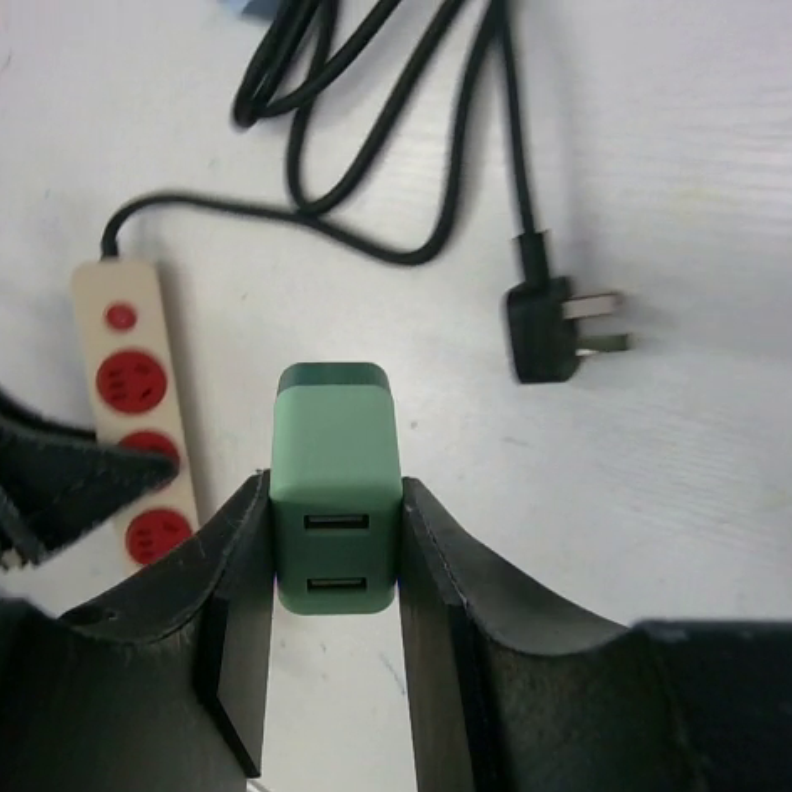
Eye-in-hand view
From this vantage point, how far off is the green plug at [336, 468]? The depth is 13.1 cm.
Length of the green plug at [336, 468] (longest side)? Somewhere around 5.5 cm.
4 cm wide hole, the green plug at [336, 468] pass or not Yes.
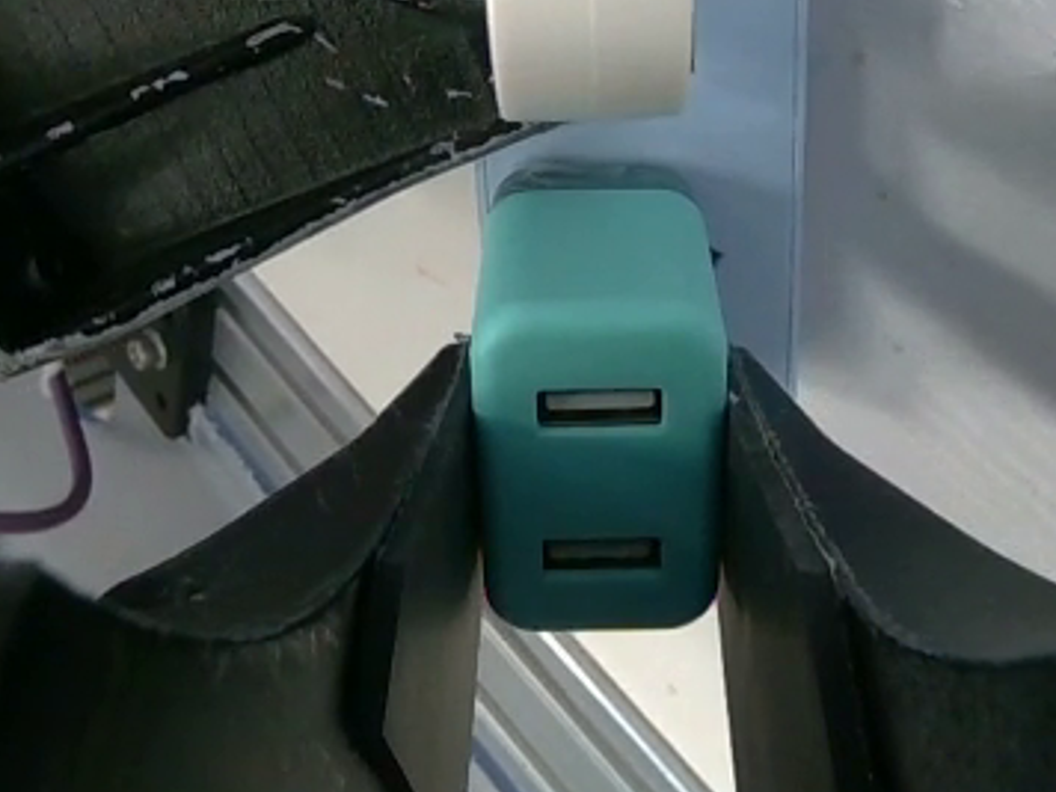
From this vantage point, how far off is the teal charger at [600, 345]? The depth is 11.9 cm.
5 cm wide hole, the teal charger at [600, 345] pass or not Yes.
